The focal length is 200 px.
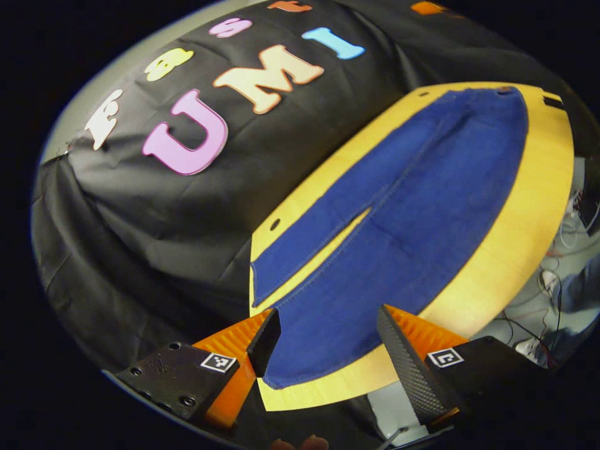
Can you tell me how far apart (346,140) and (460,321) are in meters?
0.797

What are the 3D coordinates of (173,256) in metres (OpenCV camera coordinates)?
(-0.541, 0.145, 0.717)

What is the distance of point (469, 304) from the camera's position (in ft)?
0.387

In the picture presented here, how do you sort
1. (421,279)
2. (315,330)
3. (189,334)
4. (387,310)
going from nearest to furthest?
(387,310) < (421,279) < (315,330) < (189,334)

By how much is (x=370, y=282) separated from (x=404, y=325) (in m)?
0.139

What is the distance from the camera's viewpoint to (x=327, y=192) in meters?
0.527

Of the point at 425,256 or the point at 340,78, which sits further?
the point at 340,78

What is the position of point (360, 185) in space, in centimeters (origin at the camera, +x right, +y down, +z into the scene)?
(13.1, -10.0, 41.4)

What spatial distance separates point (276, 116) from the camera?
61.7 cm

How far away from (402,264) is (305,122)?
0.670 metres

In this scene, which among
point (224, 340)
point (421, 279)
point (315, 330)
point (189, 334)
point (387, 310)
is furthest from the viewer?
point (189, 334)

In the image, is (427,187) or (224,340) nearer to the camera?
(224,340)

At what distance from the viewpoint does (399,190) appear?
300 mm

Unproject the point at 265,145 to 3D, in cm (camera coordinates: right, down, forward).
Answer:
(-13.0, -31.8, 65.7)

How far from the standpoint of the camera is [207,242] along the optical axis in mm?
774

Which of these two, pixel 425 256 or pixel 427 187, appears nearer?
pixel 425 256

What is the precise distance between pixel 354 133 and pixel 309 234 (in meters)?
0.577

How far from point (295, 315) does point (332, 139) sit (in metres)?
0.708

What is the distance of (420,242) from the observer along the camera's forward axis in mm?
210

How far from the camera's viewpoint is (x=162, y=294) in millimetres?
614

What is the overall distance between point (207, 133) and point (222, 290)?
2.407ft

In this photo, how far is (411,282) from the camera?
18.8 centimetres

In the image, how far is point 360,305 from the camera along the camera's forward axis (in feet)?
0.716
